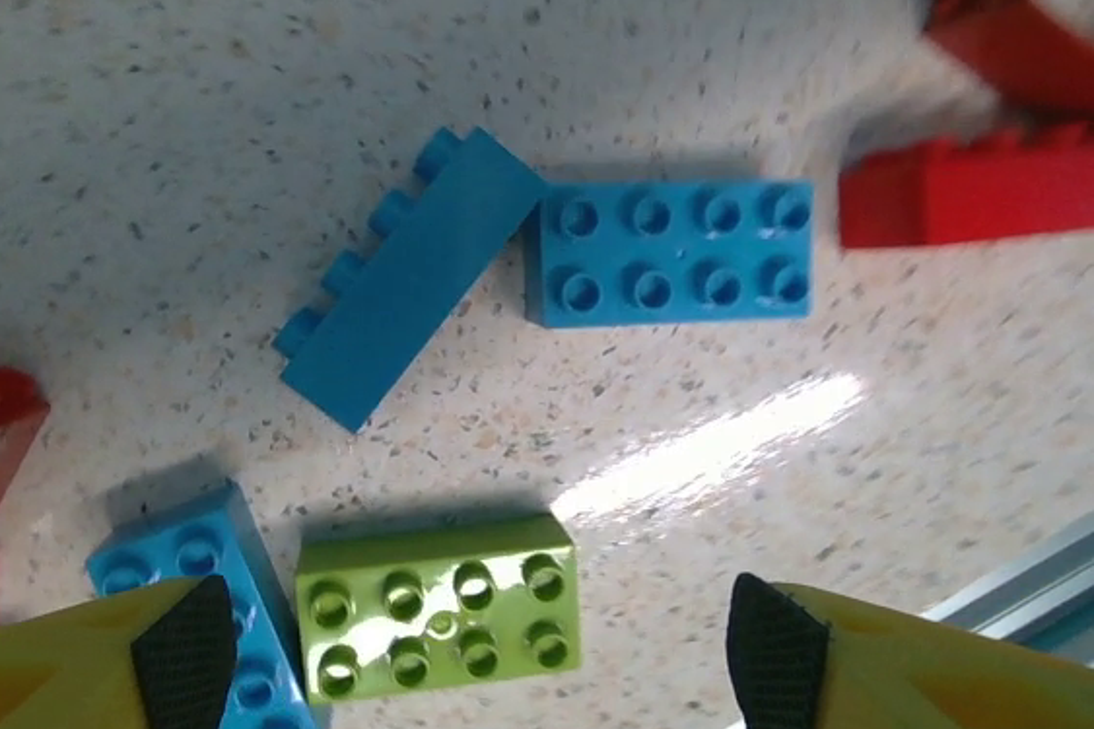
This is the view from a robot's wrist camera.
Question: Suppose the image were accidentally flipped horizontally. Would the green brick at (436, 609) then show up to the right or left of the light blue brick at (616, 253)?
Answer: Right.

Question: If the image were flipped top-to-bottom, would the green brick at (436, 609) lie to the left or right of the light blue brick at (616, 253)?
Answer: Left.

